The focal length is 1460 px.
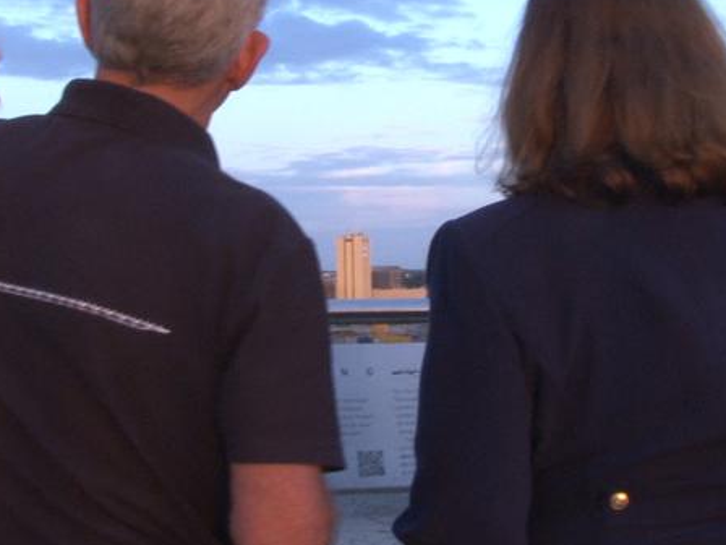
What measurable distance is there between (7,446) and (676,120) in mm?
986

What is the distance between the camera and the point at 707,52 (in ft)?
6.65

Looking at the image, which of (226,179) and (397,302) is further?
(397,302)

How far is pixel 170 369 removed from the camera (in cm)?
184

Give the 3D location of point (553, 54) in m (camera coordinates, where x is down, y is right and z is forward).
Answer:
(-0.30, 0.26, 2.04)

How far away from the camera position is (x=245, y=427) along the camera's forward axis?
181 cm

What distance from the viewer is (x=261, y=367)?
181cm

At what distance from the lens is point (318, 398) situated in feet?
6.04

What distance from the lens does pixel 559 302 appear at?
1928 millimetres

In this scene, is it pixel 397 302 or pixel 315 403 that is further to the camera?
pixel 397 302

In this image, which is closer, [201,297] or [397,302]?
[201,297]

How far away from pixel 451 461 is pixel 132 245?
51cm

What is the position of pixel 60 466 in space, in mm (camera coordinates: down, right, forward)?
(249, -388, 1859)

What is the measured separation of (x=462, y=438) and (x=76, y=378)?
0.51 meters

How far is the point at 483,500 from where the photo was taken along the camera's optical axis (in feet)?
6.29

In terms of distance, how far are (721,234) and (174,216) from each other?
29.1 inches

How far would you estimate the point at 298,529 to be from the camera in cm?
186

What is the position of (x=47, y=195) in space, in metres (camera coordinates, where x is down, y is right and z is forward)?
(-0.10, -0.41, 1.89)

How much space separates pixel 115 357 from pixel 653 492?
2.37ft

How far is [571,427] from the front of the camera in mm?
1951

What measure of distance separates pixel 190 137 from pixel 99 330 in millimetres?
303
